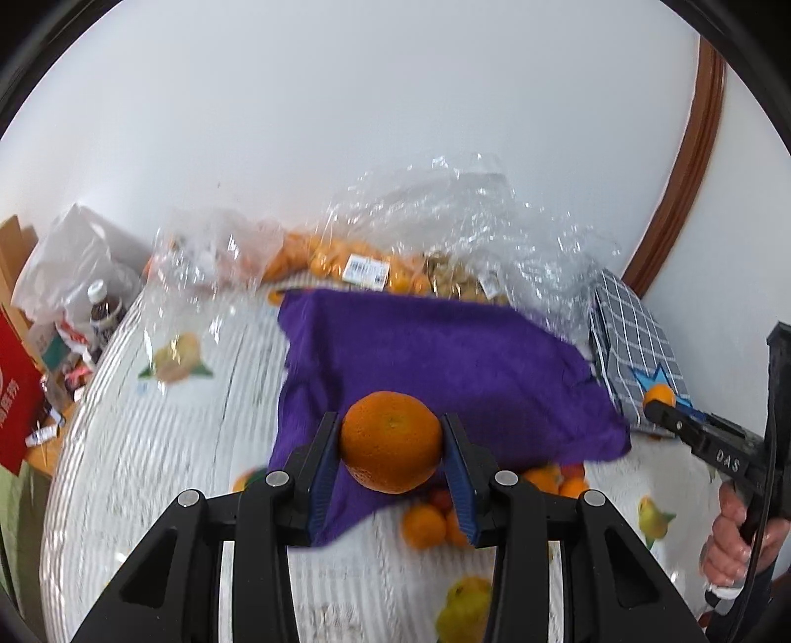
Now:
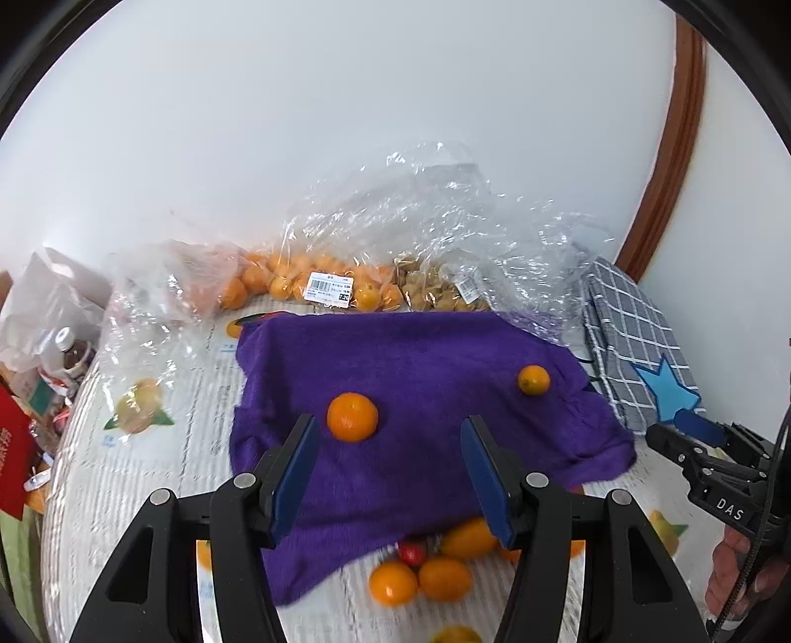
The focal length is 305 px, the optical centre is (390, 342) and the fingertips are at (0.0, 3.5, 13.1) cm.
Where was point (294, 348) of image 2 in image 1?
[337, 317]
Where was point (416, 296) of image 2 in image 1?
[442, 286]
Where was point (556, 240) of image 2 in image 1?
[571, 248]
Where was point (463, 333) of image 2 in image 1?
[484, 322]
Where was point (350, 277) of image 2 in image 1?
[387, 262]
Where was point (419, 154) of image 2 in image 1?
[459, 161]
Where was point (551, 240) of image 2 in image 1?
[567, 248]
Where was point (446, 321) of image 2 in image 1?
[470, 310]
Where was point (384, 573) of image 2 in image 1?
[414, 518]
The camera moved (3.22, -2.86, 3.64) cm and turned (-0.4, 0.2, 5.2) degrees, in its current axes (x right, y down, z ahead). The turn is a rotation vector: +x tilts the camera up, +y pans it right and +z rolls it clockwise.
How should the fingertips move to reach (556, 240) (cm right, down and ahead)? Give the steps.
In image 1: (571, 248)
Lens distortion: too large to triangulate
Depth by eye ≈ 26.8 cm
Right of the camera ≈ 17.1 cm
Down from the camera ≈ -10.6 cm
Offset = (right, down, depth) - fingertips = (17.1, -10.6, 26.8) - (0.0, 3.5, 13.1) = (17.1, -14.1, 13.7) cm
Between the fingers? no
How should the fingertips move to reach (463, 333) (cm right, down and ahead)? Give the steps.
In image 1: (484, 322)
Lens distortion: small
With the camera's turn undone = (484, 322) rotated by (0.4, -0.2, -5.2) degrees = (481, 311)
Parallax in y = 311 - 333 = -22 px
Pixels from centre = 311 - 342 = -31 px
Depth = (focal length * move down - pixels from centre * move ahead) / parallax = (305 * (-2.86) - (-31) * 3.64) / (-22) = (-872.3 - (-112.84)) / (-22) = -759.46 / (-22) = 34.5 cm
Right of the camera = (x - centre x) * depth / focal length = (463 - 390) * 34.5 / 305 = 8.3 cm
Down from the camera = (y - centre y) * depth / focal length = (333 - 342) * 34.5 / 305 = -1.0 cm
Offset = (right, down, depth) - fingertips = (8.3, -1.0, 34.5) - (0.0, 3.5, 13.1) = (8.3, -4.5, 21.4) cm
Between the fingers? no
